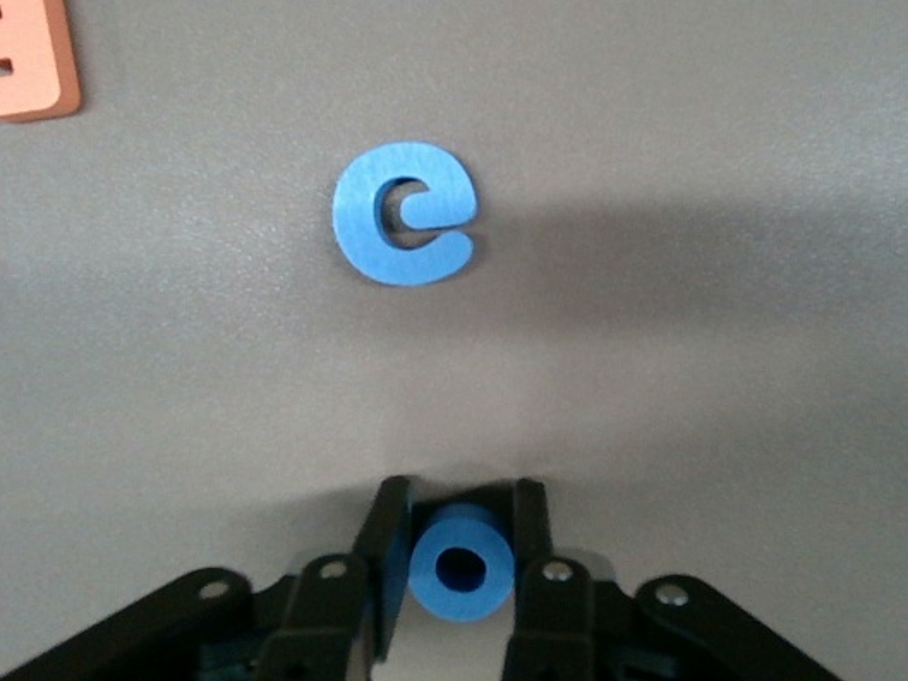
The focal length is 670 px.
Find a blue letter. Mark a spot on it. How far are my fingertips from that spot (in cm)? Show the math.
Where the fingertips would meet: at (461, 540), depth ≈ 16.4 cm
Blue letter: at (450, 204), depth ≈ 14.6 cm
Ahead = object depth - fingertip depth = 14.6 - 16.4 = -1.8 cm
Right of the fingertips ≈ -0.1 cm
Down from the fingertips ≈ -8.1 cm
Straight-line distance = √(ahead² + right² + down²) = √((-1.8)² + (-0.1)² + (-8.1)²) = 8.3 cm
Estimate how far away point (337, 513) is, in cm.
15.8
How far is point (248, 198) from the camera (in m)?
0.153
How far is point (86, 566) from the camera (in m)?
0.158
